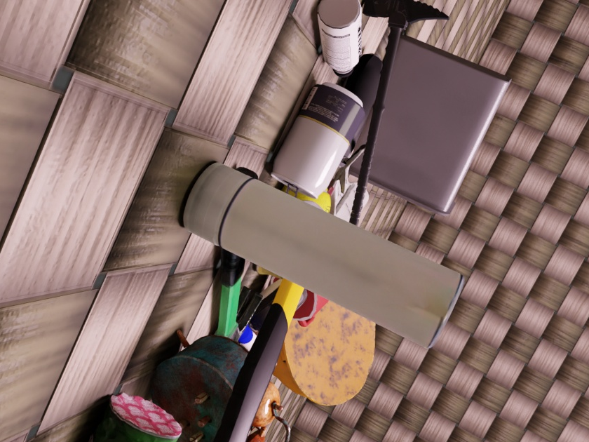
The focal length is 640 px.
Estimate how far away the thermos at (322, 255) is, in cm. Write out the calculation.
Edge pixels: (191, 188), (451, 314)
Real span across the line of sight ≈ 23.8 cm
Span in pixels = √((451 - 191)² + (314 - 188)²) = 289 px
Distance = focal length × real span / span in pixels = 640 × 23.8 / 289 = 52.7 cm
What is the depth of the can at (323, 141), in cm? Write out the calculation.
Edge pixels: (347, 89), (294, 186)
Real span across the line of sight ≈ 12.1 cm
Span in pixels = √((347 - 294)² + (186 - 89)²) = 111 px
Distance = focal length × real span / span in pixels = 640 × 12.1 / 111 = 69.8 cm
